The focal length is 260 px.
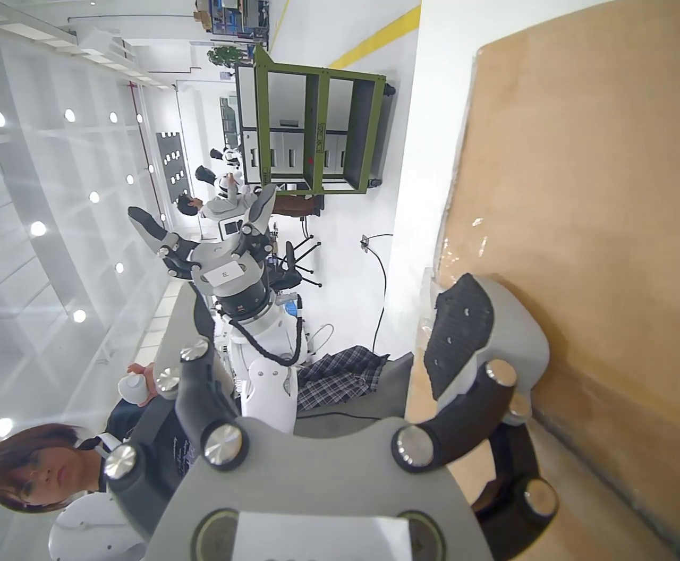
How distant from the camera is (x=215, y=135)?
203.93 inches

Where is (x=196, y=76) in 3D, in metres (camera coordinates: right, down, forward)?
(-2.672, -3.854, 4.713)

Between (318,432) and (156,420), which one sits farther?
(318,432)

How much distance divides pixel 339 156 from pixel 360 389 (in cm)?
145.6

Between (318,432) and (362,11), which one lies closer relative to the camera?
(318,432)

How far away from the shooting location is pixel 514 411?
7.1 centimetres

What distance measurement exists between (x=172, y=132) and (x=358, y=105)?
571.4cm

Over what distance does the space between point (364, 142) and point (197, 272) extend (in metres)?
1.41

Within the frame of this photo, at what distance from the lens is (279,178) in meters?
1.63

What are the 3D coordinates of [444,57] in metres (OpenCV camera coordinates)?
(0.126, -0.242, 0.265)

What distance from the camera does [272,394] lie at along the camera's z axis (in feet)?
1.11

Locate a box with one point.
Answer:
[574, 212]

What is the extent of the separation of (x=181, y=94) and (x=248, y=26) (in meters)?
2.11

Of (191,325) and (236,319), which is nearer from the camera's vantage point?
(191,325)

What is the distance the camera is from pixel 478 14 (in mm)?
213

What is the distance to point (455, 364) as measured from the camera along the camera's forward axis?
0.274ft

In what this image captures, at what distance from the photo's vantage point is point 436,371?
9.1 cm

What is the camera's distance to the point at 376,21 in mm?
1346
